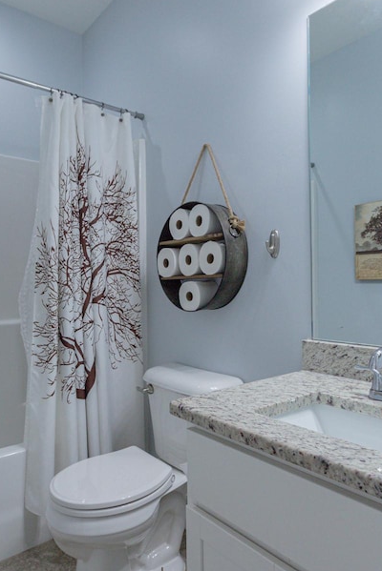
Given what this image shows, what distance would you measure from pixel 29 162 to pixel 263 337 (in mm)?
1716

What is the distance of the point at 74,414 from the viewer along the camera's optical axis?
6.02 ft

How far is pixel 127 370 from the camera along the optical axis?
2.06 metres

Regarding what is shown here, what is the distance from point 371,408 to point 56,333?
4.08 feet

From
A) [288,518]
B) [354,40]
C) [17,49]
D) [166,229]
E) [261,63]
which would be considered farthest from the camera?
[17,49]

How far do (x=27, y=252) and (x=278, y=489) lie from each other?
6.73 ft

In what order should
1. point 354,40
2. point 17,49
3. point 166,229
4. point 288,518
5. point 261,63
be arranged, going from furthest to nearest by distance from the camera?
point 17,49 → point 166,229 → point 261,63 → point 354,40 → point 288,518

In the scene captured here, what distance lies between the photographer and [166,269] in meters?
1.83

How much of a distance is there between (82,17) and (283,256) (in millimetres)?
2104

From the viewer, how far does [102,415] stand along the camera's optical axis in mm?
1927

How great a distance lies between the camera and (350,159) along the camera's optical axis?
4.25ft

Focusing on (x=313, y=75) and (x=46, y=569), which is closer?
(x=313, y=75)

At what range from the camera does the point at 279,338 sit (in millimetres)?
1527

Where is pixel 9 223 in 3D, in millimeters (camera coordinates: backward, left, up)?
(-2405, 1025, 350)

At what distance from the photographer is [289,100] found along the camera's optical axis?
1.48 meters

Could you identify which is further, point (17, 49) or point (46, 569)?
point (17, 49)

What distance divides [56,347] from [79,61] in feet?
6.46

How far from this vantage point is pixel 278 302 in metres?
1.53

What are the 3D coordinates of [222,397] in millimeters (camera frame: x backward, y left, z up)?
(-1109, -78, -284)

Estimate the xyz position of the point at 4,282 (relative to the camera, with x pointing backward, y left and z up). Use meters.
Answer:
(-2.39, 1.04, 0.02)

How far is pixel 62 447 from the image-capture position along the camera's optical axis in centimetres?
187

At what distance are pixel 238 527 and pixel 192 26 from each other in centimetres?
189
